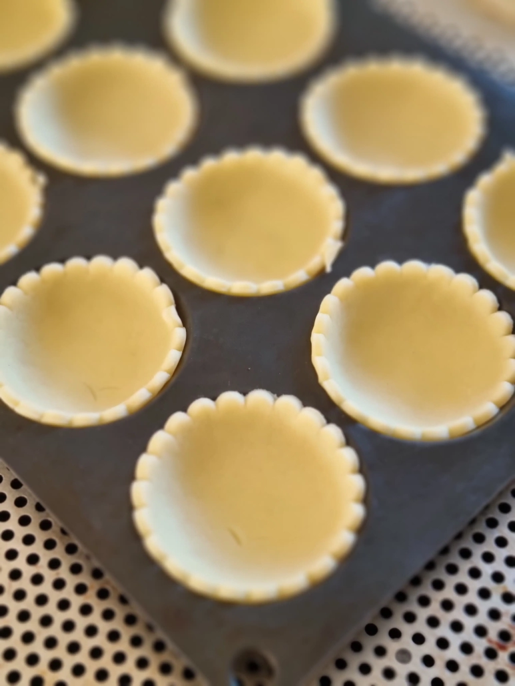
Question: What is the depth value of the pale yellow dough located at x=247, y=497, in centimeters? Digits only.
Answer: 33.4

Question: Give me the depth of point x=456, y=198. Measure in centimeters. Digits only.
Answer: 39.2

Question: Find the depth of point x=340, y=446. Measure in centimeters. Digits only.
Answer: 33.0

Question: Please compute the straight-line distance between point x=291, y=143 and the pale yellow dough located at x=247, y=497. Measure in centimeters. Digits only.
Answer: 15.7

